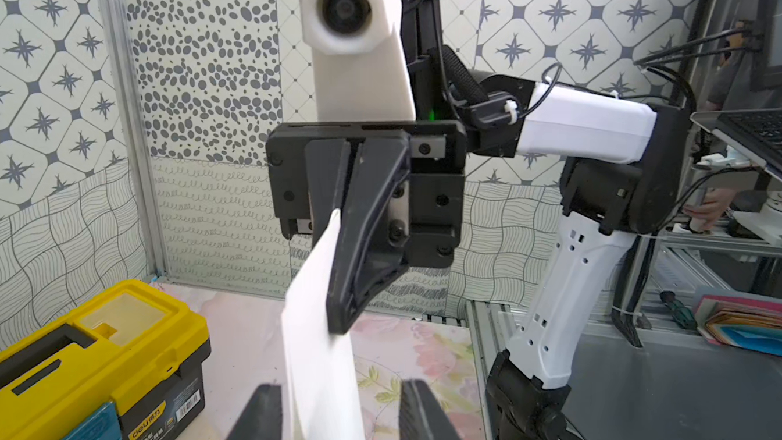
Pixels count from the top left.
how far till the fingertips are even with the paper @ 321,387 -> The paper @ 321,387: 0.016 meters.
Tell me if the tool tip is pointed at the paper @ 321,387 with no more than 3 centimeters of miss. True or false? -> true
